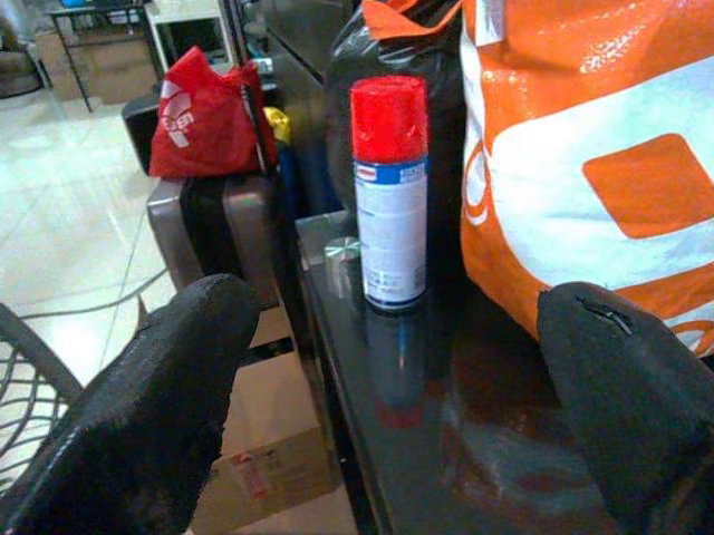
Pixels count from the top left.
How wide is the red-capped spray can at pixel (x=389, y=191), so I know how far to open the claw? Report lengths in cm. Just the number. 6
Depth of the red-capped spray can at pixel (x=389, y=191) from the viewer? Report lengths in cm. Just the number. 35
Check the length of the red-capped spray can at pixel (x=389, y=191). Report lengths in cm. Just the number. 20
